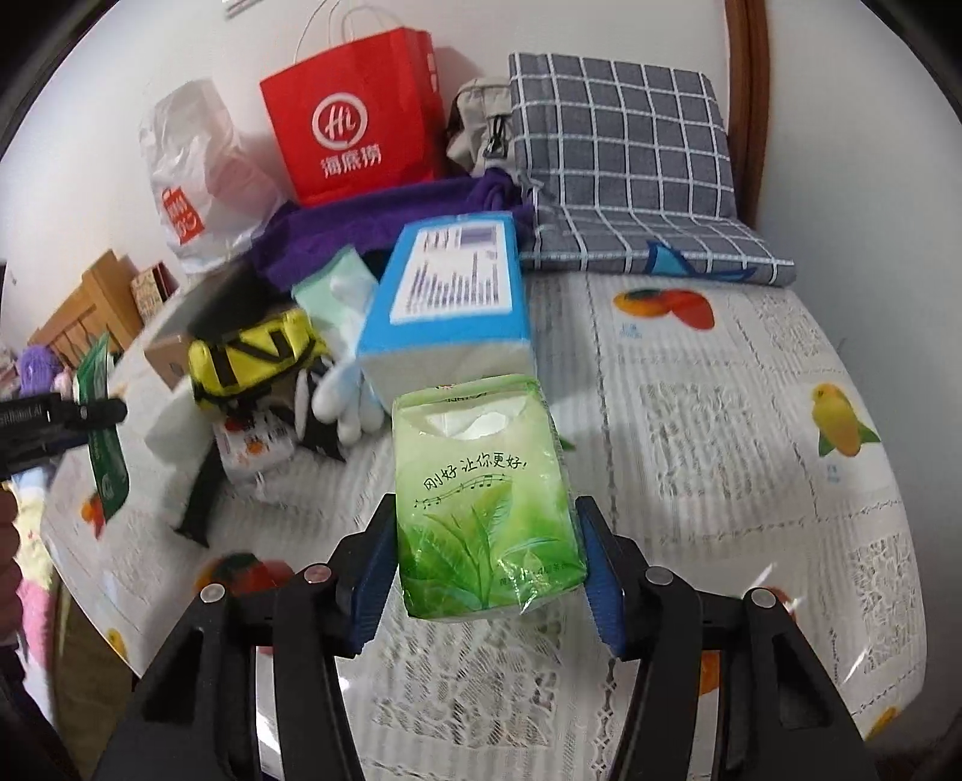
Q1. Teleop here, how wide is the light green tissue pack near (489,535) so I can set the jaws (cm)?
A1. roughly 5.0 centimetres

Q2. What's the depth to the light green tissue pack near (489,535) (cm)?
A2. roughly 9.8 centimetres

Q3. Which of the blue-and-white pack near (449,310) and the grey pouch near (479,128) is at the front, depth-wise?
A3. the blue-and-white pack

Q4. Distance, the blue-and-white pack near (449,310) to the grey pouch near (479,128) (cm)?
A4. roughly 37.7 centimetres

